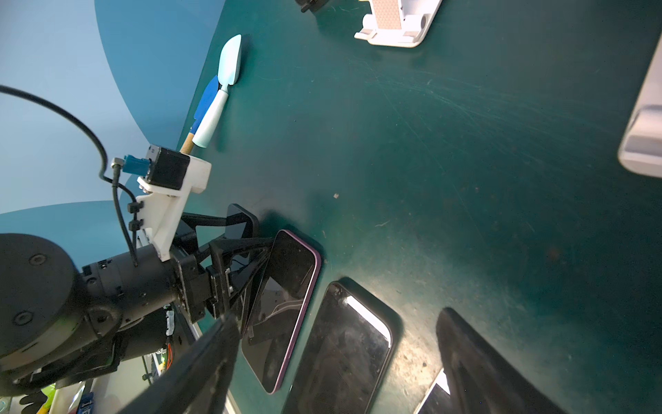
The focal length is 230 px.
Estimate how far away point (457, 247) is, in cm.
16.7
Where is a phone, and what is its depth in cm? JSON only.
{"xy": [293, 263], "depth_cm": 25.2}
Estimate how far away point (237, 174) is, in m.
0.363
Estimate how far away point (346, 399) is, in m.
0.189
